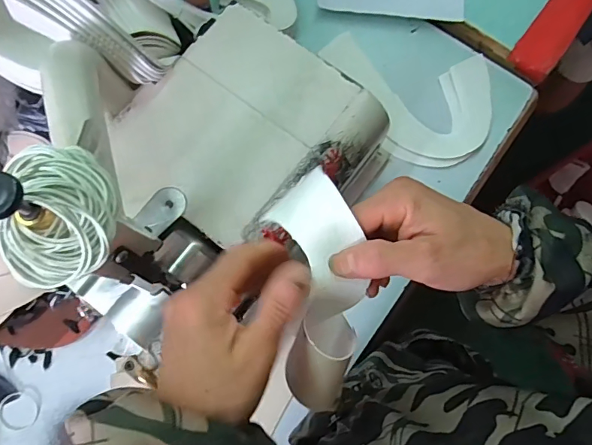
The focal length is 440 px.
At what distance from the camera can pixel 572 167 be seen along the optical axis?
1.254 metres

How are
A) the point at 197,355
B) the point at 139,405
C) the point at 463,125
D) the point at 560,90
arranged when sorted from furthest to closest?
the point at 560,90 → the point at 463,125 → the point at 197,355 → the point at 139,405

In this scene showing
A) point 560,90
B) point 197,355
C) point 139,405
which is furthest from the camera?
point 560,90

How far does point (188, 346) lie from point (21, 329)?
422 millimetres

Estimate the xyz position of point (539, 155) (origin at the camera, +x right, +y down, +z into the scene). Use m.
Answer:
(0.678, -0.185, 1.224)

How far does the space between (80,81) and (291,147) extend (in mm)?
197

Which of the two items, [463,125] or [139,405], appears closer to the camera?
[139,405]

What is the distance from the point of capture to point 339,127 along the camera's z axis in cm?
45.3

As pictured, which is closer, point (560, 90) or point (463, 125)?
point (463, 125)

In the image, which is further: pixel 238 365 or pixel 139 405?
pixel 238 365

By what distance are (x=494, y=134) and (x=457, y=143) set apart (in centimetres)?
5.5

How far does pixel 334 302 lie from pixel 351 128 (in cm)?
23.2

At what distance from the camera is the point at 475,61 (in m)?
0.619

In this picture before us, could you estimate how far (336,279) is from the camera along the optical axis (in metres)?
0.270

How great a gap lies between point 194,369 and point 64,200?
11.3 cm

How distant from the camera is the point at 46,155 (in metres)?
0.249

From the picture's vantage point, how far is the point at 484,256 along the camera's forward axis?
255 millimetres

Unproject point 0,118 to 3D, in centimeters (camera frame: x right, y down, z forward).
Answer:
(-37.1, -13.1, 55.3)

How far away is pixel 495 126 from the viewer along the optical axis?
607mm

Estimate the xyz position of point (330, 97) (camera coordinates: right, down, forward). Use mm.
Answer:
(36, -130, 459)

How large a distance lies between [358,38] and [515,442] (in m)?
0.540

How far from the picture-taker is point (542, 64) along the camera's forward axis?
614mm

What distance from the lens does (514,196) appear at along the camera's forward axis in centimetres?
30.1
